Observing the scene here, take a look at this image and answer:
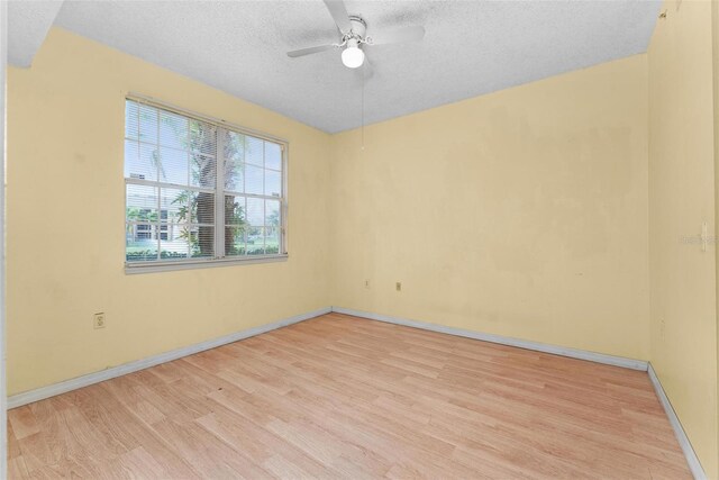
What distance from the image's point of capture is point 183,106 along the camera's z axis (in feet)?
9.62

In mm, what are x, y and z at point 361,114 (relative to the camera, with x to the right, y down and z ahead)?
(22, -1637, 3883)

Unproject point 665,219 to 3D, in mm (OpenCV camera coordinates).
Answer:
(2126, -140, 2072)

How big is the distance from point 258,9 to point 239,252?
237 cm

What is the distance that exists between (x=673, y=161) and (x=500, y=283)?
172cm

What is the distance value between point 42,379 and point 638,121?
510 centimetres

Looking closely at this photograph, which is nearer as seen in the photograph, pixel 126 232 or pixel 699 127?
pixel 699 127

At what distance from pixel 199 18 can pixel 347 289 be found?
136 inches

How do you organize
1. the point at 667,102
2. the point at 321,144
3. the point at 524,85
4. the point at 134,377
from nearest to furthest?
1. the point at 667,102
2. the point at 134,377
3. the point at 524,85
4. the point at 321,144

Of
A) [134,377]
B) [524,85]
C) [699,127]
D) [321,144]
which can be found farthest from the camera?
[321,144]

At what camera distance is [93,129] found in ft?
7.84

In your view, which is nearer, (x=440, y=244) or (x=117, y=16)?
(x=117, y=16)

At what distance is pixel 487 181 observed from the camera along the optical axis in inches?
130

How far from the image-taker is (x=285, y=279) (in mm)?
3984

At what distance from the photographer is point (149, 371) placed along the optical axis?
2576 millimetres

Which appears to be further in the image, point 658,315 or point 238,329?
point 238,329

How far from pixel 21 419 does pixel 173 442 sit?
1.11m

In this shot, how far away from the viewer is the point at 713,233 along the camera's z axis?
134cm

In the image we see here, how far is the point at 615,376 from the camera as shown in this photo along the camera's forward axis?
246 centimetres

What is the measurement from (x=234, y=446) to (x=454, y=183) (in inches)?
125

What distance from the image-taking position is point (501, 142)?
3.21 m

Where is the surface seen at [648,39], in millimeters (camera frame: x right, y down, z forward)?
(2293, -1585, 2365)

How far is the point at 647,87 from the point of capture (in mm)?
2521
